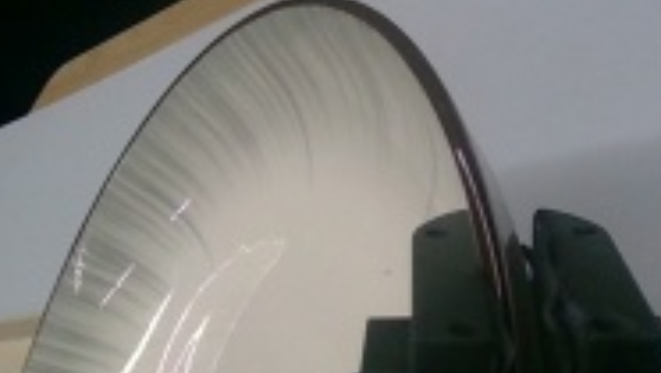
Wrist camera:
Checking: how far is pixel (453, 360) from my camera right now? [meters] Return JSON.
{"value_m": 0.074}
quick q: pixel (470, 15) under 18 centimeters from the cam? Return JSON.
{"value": false}
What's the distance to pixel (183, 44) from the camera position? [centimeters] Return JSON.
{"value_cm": 55.7}
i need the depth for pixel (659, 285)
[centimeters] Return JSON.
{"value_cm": 20.0}
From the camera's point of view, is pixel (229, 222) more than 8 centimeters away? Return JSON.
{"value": true}
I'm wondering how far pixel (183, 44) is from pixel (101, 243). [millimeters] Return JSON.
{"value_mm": 364}
